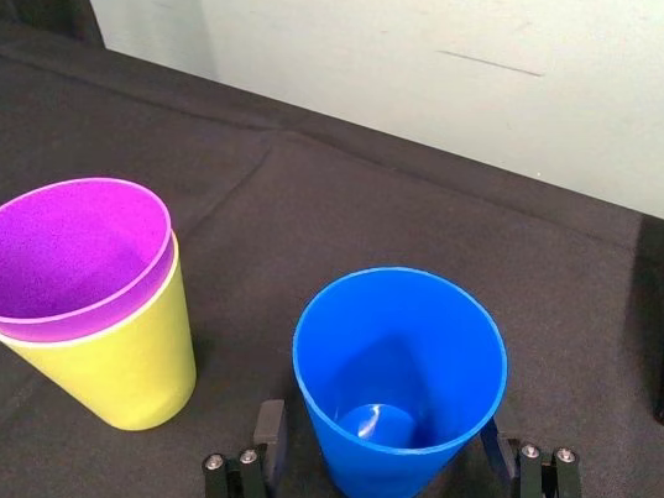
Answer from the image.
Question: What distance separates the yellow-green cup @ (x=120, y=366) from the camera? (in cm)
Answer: 16

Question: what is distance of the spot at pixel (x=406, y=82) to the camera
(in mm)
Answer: 621

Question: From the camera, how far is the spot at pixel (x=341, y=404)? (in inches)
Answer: 8

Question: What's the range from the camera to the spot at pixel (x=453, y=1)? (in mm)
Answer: 530

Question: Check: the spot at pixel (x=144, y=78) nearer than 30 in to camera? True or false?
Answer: True

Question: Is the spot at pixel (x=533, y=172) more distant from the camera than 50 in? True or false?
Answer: False

